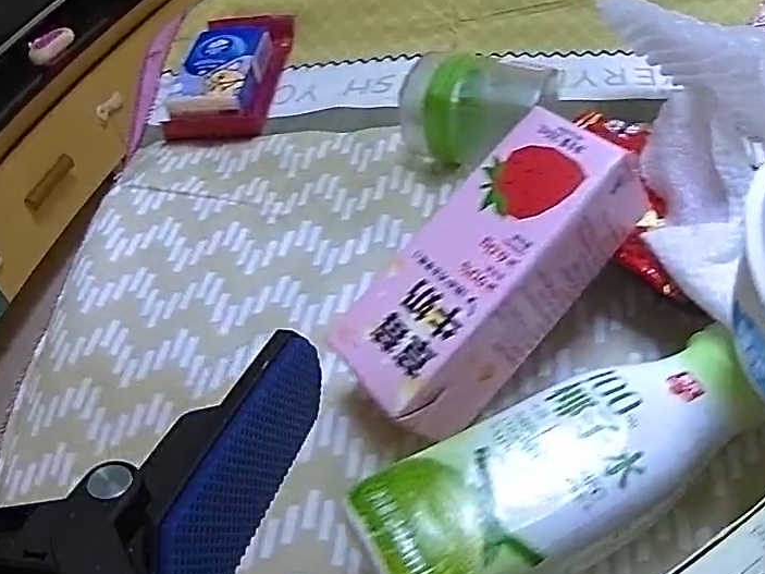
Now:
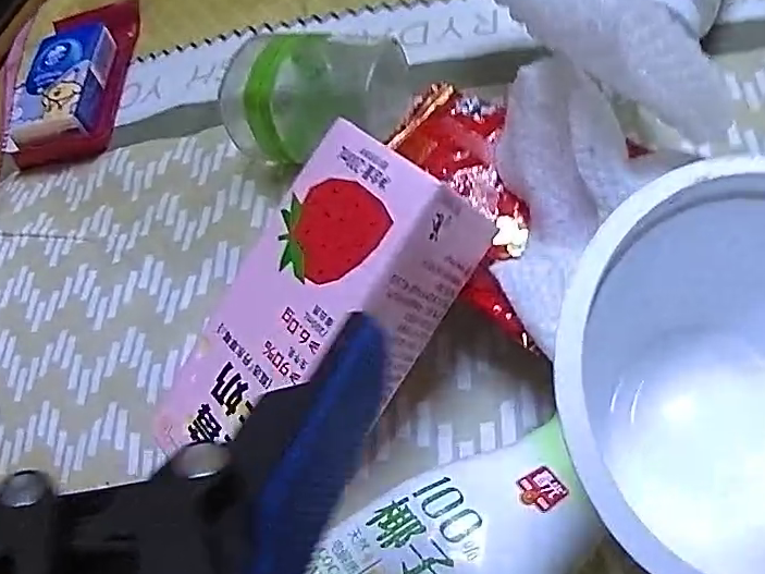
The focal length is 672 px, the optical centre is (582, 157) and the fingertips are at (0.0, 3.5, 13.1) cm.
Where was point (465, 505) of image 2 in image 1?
[628, 389]
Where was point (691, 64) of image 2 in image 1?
out of view
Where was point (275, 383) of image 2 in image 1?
[471, 293]
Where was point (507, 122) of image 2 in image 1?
[653, 136]
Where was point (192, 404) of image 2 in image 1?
[377, 315]
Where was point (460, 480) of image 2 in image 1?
[622, 373]
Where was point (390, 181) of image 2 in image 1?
[585, 148]
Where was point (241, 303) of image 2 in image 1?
[437, 236]
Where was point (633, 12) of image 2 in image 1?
out of view
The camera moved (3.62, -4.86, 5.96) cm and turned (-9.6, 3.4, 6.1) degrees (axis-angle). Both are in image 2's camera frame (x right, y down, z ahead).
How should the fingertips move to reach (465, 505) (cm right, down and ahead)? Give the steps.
Match in image 1: (628, 389)
Lens distortion: too large to triangulate
Depth by eye: about 14.5 cm
Right of the camera: about -2.8 cm
Down from the camera: about 8.4 cm
From the fingertips = (right, down, depth) - fingertips = (-2.8, 8.4, 14.5) - (0.0, 3.5, 13.1) = (-2.8, 4.9, 1.4) cm
Between the fingers? no
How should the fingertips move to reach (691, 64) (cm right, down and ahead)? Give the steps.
Match in image 1: out of view, so can't triangulate
Depth by eye: about 19.2 cm
Right of the camera = (x - centre x) * depth / focal length = (691 - 582) * 19.2 / 672 = 3.1 cm
Down from the camera = (y - centre y) * depth / focal length = (64 - 157) * 19.2 / 672 = -2.7 cm
From the fingertips = (right, down, depth) - fingertips = (3.1, -2.7, 19.2) - (0.0, 3.5, 13.1) = (3.1, -6.2, 6.1) cm
Between the fingers? no
